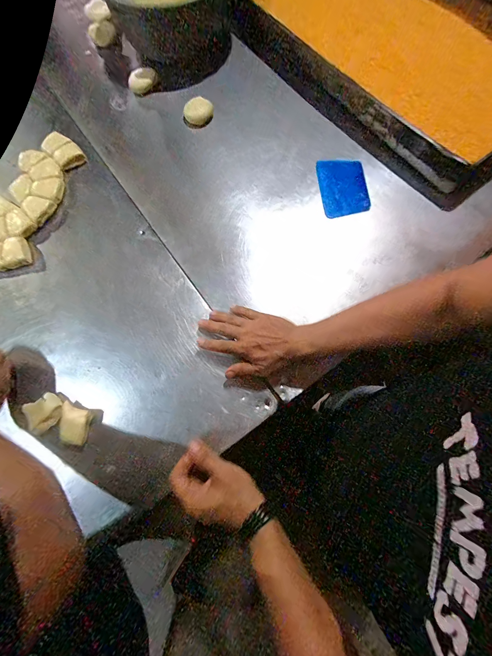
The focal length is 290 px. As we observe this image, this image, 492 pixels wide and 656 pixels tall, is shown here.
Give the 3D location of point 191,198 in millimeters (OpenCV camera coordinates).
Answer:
(-109, -260, 581)

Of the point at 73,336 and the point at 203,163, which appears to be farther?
the point at 203,163

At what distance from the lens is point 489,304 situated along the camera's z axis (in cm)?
30.6

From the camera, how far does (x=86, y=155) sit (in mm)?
625

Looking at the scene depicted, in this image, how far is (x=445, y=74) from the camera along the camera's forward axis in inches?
22.01

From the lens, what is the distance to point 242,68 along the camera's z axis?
64.7 cm

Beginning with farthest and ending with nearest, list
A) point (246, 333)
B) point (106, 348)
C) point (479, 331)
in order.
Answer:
1. point (106, 348)
2. point (246, 333)
3. point (479, 331)

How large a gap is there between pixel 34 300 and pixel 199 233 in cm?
33.0

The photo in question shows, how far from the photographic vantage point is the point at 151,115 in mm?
657

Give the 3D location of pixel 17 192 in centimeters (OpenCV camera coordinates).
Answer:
(-45.6, -27.0, 57.8)

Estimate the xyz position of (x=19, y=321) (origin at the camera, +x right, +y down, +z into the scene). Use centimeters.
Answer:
(-41.0, -1.2, 52.4)

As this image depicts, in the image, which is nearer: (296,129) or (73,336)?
(73,336)

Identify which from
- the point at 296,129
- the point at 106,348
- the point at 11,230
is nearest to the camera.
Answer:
the point at 106,348

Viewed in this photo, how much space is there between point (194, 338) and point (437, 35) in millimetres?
709

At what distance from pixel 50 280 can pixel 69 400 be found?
0.231 m

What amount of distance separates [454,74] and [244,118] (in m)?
0.410

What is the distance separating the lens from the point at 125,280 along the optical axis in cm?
53.7

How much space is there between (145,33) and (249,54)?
22.6cm

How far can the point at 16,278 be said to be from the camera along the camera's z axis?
0.543 metres

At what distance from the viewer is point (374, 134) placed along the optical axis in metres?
0.585

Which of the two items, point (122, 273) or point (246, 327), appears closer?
point (246, 327)

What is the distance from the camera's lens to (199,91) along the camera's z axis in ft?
2.109

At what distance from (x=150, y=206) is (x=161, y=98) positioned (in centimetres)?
29.2
